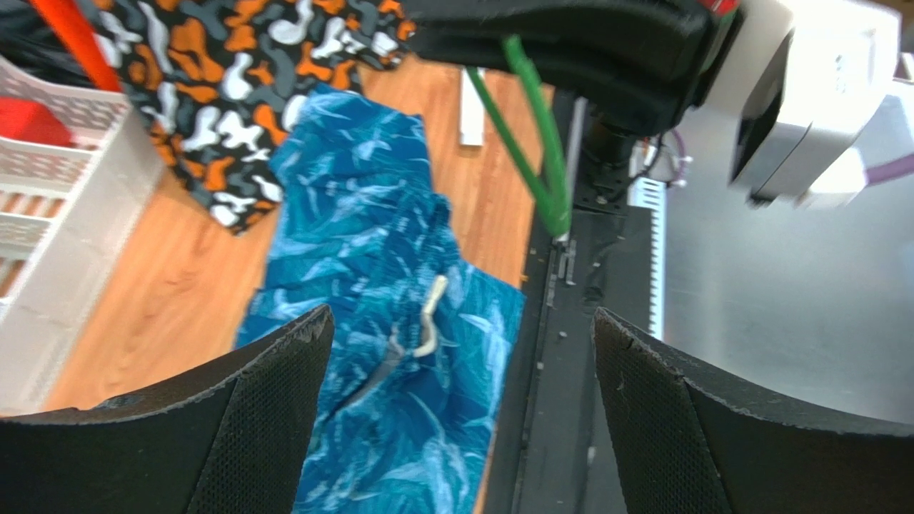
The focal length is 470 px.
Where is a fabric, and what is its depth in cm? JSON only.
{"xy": [363, 248], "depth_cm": 49.3}
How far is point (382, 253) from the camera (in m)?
0.49
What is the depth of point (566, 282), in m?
0.53
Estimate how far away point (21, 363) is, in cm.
40.2
